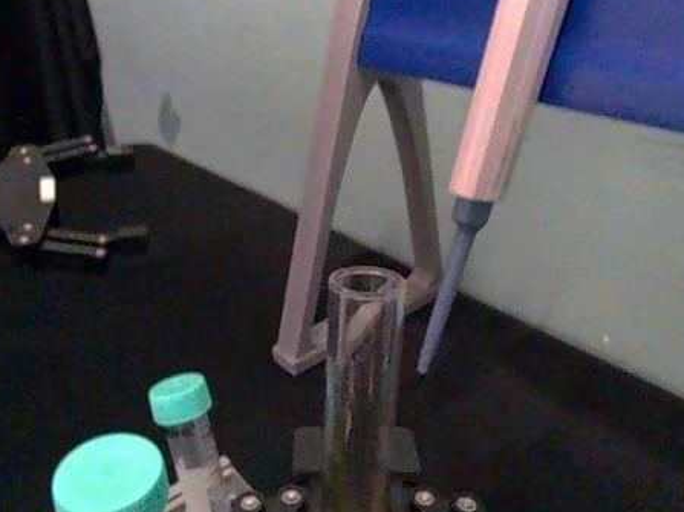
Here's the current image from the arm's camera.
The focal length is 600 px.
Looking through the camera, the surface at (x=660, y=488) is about 33.4 cm away.
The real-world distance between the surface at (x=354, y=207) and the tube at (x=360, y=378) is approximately 47.3 cm.
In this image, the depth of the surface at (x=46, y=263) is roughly 35.1 cm.
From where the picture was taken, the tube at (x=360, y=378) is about 12.9 cm away.
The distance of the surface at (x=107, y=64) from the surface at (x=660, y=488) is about 89.0 cm.
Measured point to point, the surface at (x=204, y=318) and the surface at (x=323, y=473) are 35.7 cm apart.
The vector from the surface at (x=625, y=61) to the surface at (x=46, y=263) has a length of 31.9 cm.
